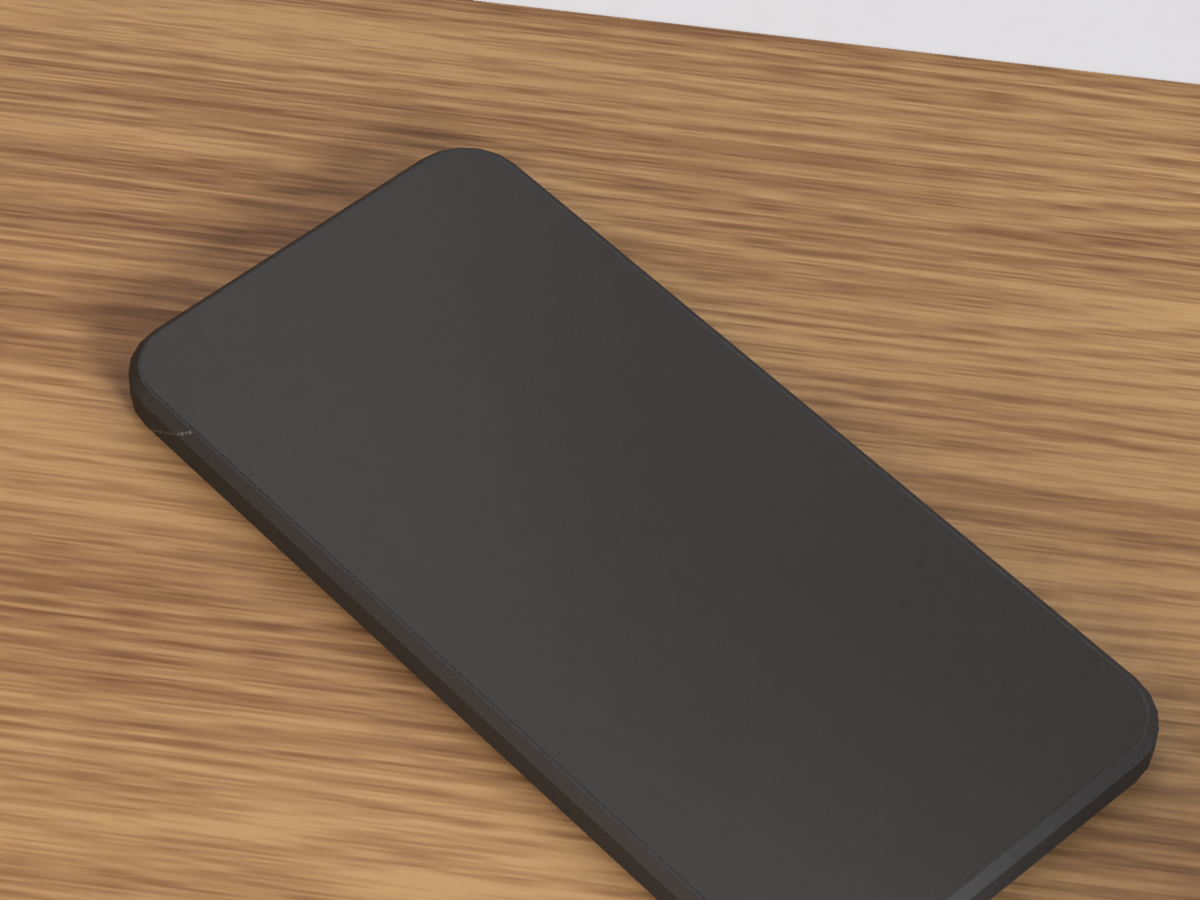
what is distance of the phone @ (638, 555) to the camera Close to 0.611 m.
Taking 1 m as the threshold, is point (241, 695) beyond it from the camera? no
What is the distance between the camera and point (181, 704)? About 0.602 m from the camera.
If I'm looking through this camera, how far away is point (1161, 656)? The depth is 0.612 m.
Guess how far point (696, 631) is from the lens. Its depth is about 0.603 m.
Looking at this photo, what's the depth of point (665, 314)? The depth is 0.641 m.
Find the depth of point (960, 734). It's about 0.592 m away.
How long would a straight line from the phone @ (638, 555) to point (626, 149) be? They're about 0.091 m apart.
